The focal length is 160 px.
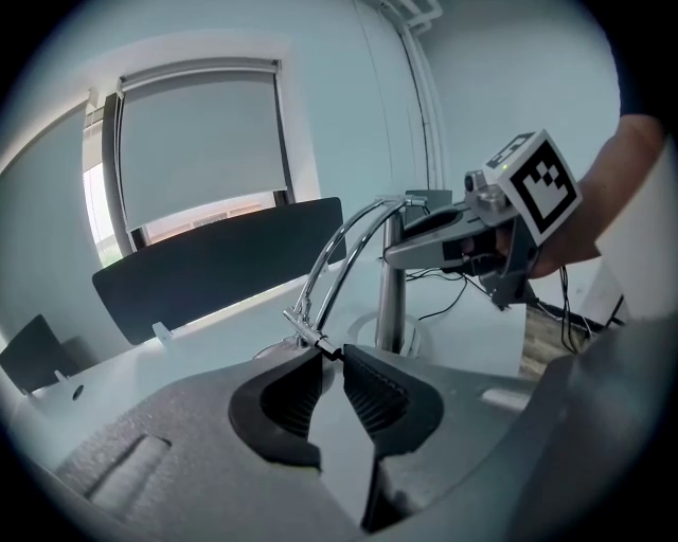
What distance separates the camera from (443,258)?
0.129 meters

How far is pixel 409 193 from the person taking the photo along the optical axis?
2.506 feet

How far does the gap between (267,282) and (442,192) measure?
1.286m

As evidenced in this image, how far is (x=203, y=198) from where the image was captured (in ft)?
1.605

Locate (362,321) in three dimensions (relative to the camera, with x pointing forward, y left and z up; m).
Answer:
(0.329, -0.052, -0.111)

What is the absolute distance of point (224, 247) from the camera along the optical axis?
37.2 centimetres

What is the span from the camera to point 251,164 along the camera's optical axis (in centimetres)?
56.9

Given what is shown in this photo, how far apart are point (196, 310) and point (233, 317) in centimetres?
11.1

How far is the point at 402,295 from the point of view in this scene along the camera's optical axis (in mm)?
197

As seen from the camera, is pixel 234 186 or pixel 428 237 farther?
pixel 234 186

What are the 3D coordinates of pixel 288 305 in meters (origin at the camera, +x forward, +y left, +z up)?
(0.434, 0.140, -0.102)

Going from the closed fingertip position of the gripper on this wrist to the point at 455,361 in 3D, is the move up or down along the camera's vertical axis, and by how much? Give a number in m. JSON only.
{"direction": "down", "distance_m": 0.100}

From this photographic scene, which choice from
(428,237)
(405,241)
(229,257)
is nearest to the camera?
(428,237)

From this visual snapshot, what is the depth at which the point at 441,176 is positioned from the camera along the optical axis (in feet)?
3.430

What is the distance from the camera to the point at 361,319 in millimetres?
334

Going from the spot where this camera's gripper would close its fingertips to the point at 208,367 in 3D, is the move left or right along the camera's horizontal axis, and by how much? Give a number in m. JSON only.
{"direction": "left", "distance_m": 0.281}

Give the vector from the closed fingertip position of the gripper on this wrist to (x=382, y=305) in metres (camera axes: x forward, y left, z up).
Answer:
(0.098, -0.052, 0.005)

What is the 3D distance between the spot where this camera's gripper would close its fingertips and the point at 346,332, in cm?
21.7

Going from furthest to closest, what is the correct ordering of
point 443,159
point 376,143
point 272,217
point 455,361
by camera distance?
point 443,159
point 376,143
point 272,217
point 455,361

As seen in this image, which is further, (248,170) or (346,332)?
(248,170)

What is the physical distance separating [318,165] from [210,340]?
67.3 cm

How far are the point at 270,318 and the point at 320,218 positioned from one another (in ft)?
1.136

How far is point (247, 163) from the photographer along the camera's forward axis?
556mm

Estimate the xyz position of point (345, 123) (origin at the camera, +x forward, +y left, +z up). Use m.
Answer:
(0.568, -0.035, 0.657)

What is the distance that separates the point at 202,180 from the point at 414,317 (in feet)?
2.763

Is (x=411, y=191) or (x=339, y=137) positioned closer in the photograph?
(x=339, y=137)

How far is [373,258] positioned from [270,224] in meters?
0.412
